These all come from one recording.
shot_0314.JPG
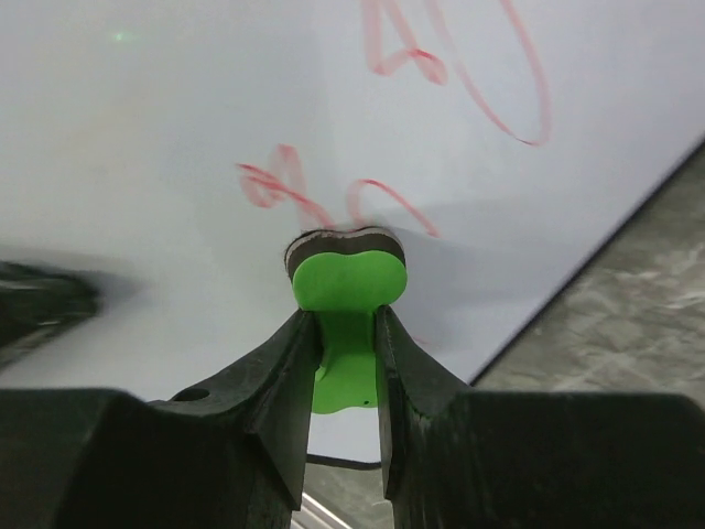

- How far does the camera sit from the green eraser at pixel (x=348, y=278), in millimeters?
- approximately 130 mm
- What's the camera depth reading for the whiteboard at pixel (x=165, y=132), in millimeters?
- approximately 113 mm
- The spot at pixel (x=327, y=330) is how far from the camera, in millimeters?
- approximately 135 mm
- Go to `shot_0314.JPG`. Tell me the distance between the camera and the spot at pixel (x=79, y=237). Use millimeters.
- approximately 122 mm
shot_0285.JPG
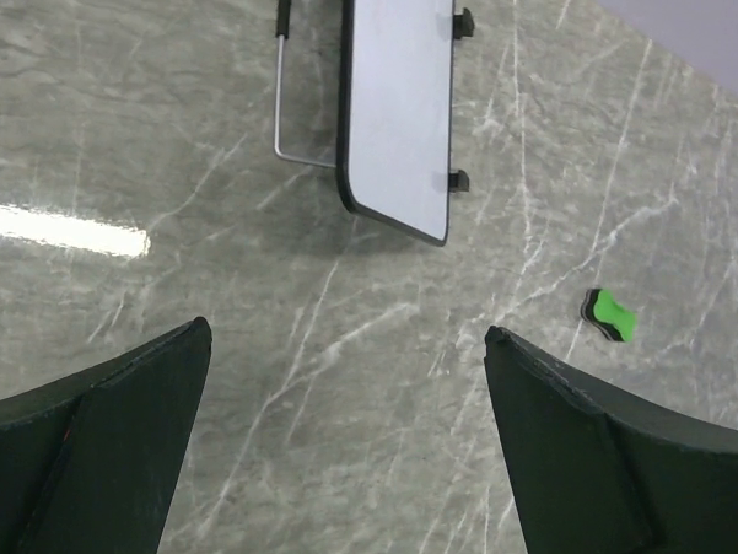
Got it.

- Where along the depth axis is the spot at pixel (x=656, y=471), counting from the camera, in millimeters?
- approximately 63 mm
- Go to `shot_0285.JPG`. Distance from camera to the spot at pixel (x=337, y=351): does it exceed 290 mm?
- yep
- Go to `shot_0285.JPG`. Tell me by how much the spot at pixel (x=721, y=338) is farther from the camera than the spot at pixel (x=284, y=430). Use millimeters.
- approximately 311 mm
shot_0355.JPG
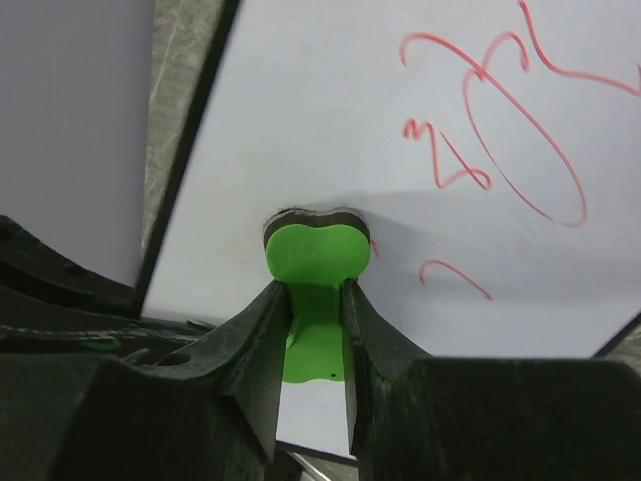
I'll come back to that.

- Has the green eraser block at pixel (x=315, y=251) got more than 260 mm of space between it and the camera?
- nope
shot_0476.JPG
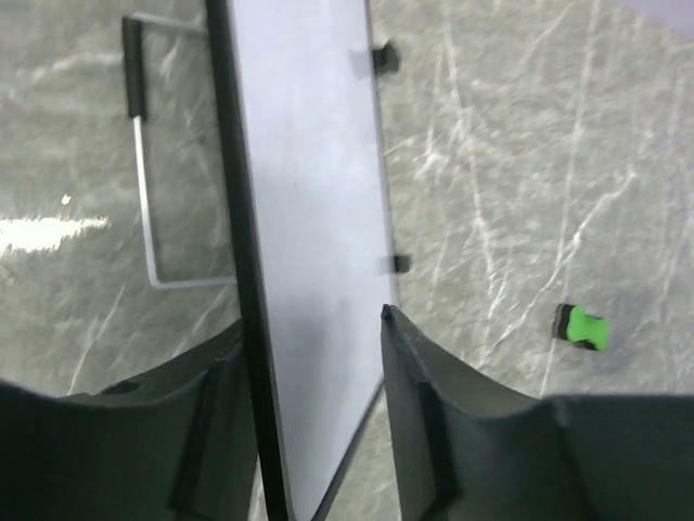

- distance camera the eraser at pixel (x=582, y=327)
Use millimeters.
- approximately 441 mm
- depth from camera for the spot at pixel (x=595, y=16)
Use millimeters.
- approximately 466 mm
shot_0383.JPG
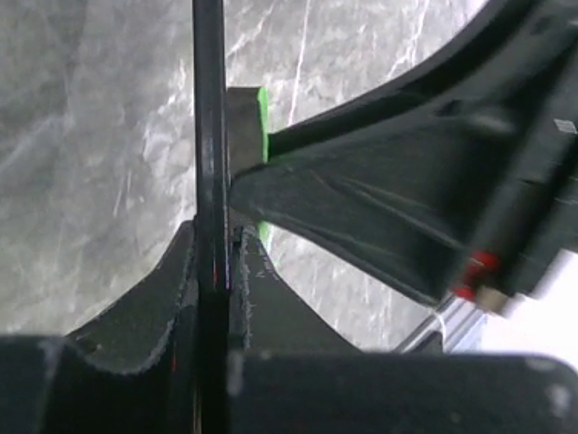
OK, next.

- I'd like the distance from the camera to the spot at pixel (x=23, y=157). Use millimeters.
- approximately 299 mm
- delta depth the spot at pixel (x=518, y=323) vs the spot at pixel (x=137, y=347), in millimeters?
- approximately 868 mm
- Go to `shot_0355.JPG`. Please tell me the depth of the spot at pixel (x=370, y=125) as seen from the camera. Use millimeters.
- approximately 127 mm
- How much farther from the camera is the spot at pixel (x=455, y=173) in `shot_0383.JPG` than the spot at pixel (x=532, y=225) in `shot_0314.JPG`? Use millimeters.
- 35 mm
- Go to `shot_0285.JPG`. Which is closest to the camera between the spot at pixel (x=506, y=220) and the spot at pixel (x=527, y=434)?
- the spot at pixel (x=527, y=434)
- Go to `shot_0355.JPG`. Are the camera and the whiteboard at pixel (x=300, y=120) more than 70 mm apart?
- yep
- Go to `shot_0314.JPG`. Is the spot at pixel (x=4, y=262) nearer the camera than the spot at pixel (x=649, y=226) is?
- yep
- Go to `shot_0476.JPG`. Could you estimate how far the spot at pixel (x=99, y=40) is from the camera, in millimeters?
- approximately 230 mm
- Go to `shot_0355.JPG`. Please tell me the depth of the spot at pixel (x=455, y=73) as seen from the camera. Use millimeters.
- approximately 120 mm
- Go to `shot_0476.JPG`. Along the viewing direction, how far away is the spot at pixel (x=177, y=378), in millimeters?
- approximately 82 mm
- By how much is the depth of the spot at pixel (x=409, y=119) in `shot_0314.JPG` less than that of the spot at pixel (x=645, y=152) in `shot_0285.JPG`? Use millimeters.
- 483 mm
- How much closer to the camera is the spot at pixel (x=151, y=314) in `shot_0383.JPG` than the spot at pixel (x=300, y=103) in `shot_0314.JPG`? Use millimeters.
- 26 mm
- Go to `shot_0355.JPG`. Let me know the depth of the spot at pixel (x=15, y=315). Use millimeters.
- approximately 150 mm
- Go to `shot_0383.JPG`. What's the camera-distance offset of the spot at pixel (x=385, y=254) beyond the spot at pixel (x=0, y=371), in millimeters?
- approximately 176 mm
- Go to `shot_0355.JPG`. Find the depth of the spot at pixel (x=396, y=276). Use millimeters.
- approximately 156 mm
